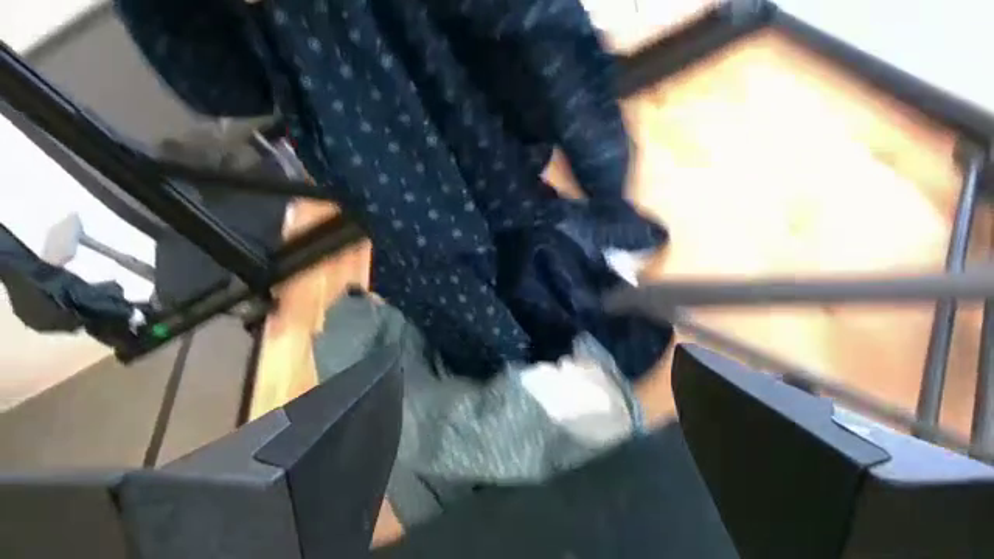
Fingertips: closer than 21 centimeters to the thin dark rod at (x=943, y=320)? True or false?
False
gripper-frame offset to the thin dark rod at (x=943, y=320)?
25.6 centimeters right / 7.2 centimeters down / 17.6 centimeters forward
